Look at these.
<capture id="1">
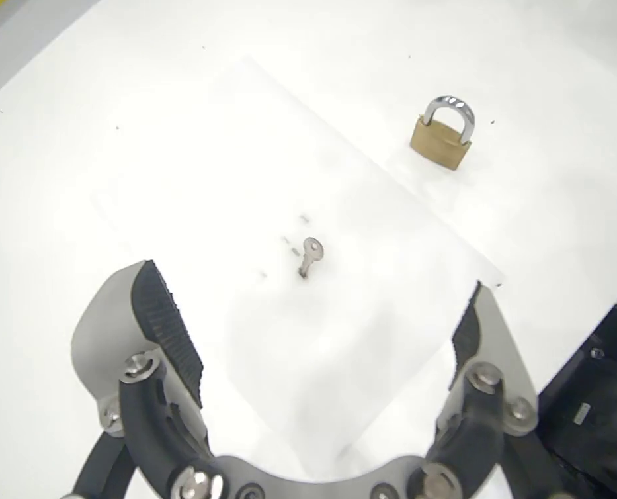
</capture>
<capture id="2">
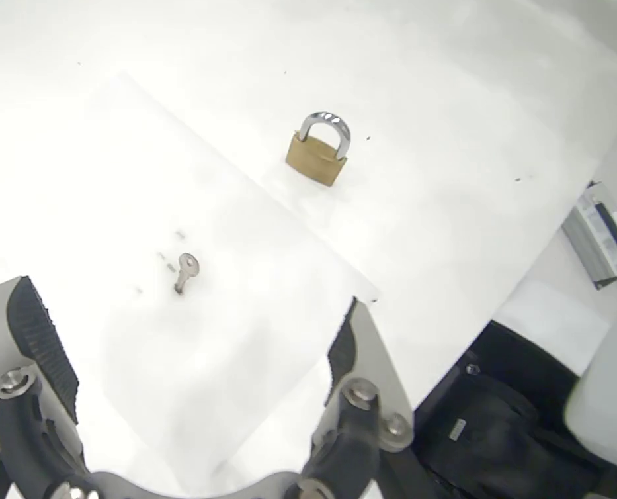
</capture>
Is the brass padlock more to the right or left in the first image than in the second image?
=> Right
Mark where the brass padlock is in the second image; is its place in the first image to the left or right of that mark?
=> Right
